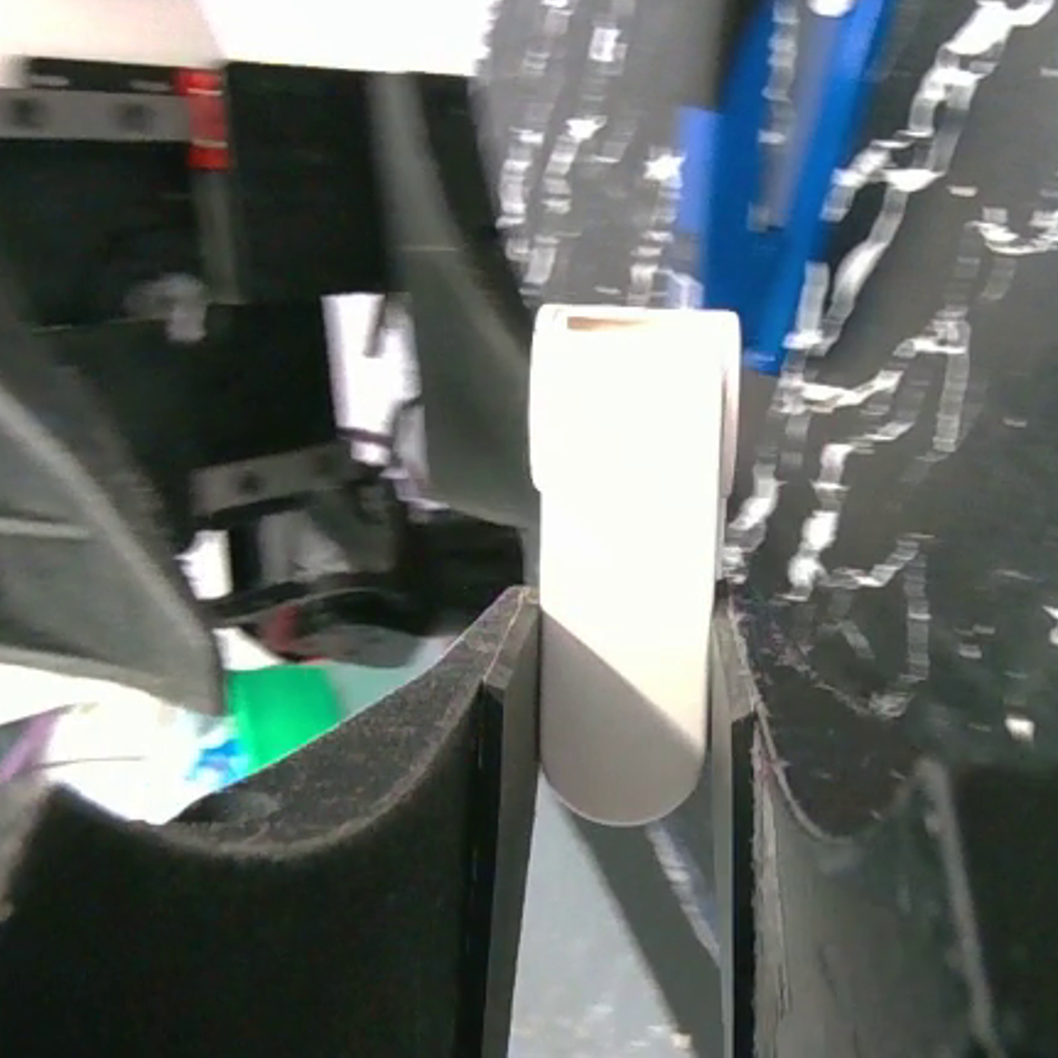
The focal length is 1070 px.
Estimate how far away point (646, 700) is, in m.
0.137
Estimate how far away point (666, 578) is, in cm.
13.5
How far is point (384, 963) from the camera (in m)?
0.063
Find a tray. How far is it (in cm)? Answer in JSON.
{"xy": [629, 546], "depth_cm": 13.5}
